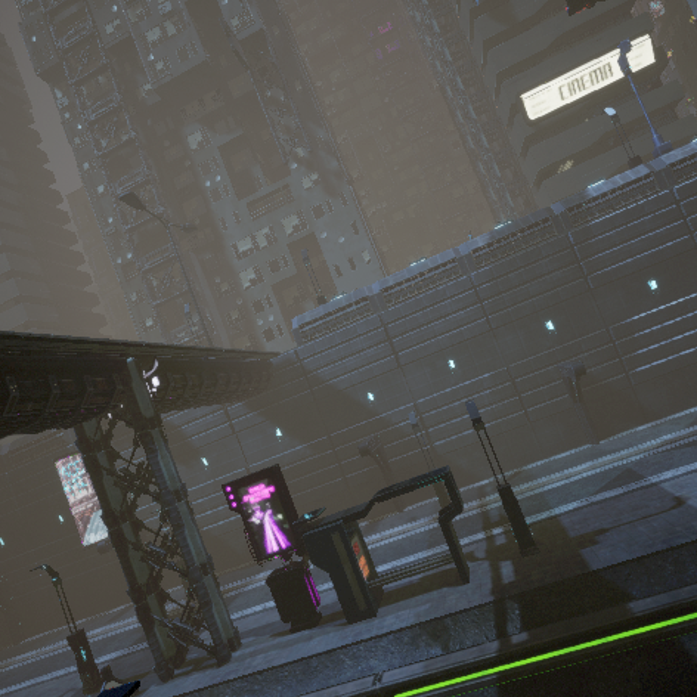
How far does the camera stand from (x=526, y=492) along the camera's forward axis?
22670mm

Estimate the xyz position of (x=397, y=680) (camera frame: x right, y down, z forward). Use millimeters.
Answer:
(1370, 9077, 12457)

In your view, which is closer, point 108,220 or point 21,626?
point 21,626

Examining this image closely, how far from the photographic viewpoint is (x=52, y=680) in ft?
76.1

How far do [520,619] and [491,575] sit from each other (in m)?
2.23

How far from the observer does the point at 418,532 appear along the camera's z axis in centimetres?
2315

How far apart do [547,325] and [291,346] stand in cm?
2536

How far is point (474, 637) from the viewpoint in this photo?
13481 millimetres

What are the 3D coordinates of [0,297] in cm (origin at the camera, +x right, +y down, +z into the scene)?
(-3788, -541, 5408)

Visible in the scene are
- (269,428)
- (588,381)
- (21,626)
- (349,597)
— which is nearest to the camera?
(349,597)

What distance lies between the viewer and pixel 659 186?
26.7 m

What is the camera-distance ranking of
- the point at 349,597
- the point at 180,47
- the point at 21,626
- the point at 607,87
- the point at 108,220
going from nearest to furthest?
the point at 349,597, the point at 21,626, the point at 607,87, the point at 180,47, the point at 108,220

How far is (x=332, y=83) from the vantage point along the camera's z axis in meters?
72.7

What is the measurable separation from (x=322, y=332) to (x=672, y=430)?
20.5 meters

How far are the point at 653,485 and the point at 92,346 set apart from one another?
69.0 feet

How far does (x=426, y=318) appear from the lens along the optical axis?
95.4 ft

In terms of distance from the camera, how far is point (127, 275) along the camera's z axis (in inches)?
2021

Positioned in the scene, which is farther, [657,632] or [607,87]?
[607,87]

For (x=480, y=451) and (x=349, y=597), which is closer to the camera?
(x=349, y=597)

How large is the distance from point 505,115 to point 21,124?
61.9 metres

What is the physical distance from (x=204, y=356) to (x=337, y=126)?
60.3 metres

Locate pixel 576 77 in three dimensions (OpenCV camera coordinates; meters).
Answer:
(18.30, -21.55, 37.84)

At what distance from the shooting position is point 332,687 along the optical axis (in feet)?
43.9
